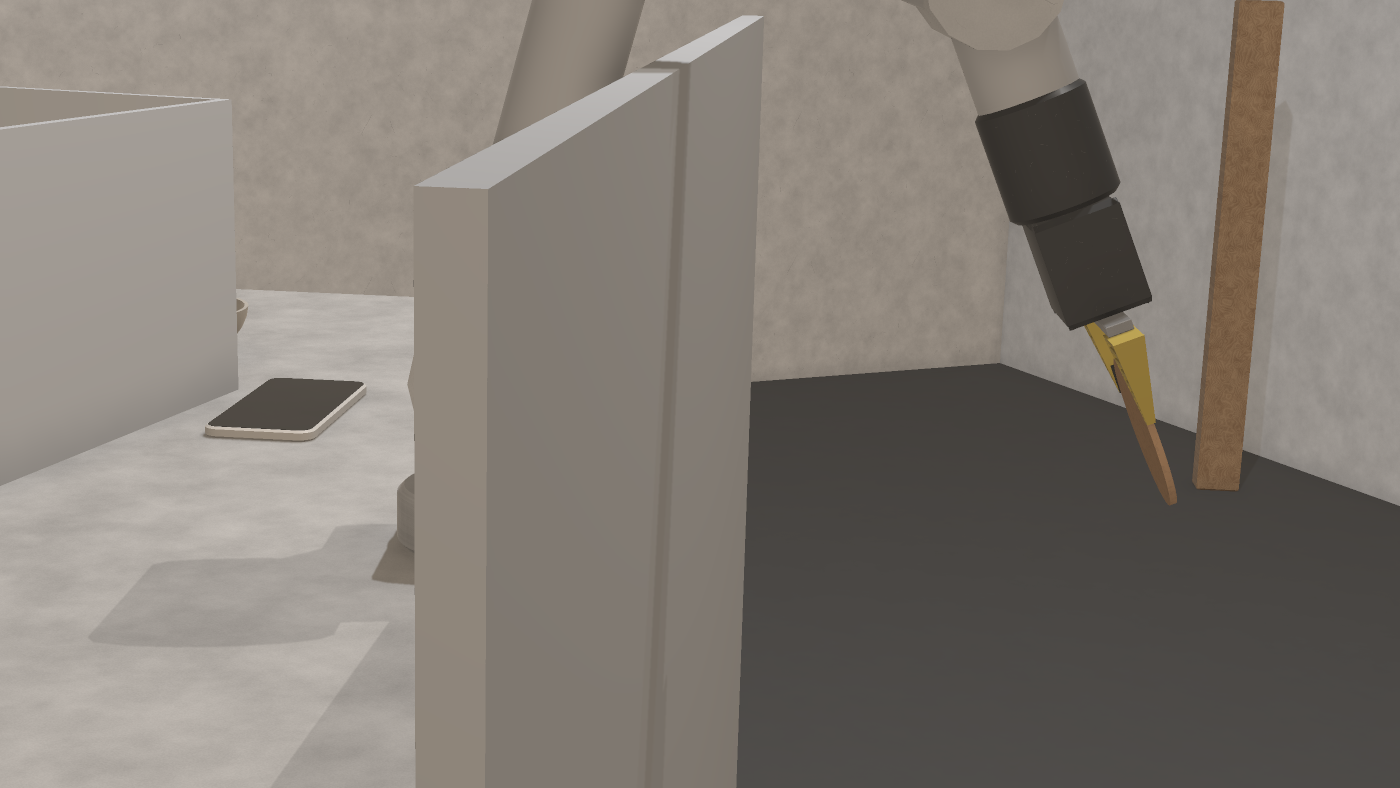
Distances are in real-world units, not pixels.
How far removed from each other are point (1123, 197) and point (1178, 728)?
2.313 metres

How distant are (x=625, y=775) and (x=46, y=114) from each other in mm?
824

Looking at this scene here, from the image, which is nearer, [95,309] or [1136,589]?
[95,309]

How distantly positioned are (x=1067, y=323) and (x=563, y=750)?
477 mm

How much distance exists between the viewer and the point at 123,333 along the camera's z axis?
1341mm

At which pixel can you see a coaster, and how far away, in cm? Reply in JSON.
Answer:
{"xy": [1148, 444], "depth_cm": 111.2}

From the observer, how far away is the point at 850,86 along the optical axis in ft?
17.034

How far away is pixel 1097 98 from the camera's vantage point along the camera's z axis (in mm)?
5100

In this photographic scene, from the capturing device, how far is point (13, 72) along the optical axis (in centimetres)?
429.2

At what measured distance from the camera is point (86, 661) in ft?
3.074

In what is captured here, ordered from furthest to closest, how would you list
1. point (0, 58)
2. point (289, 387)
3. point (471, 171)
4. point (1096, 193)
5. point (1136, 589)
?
point (0, 58) → point (1136, 589) → point (289, 387) → point (1096, 193) → point (471, 171)

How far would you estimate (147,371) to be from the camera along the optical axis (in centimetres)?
137.4

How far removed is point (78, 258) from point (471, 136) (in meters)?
3.535

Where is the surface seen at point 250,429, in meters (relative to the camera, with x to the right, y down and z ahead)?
(-0.310, 0.024, 1.351)

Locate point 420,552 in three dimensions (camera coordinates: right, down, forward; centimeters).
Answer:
(-7.7, 4.4, 54.0)

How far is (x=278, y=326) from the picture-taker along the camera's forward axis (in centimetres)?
174.2

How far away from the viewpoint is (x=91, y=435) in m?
1.315

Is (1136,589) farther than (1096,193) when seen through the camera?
Yes
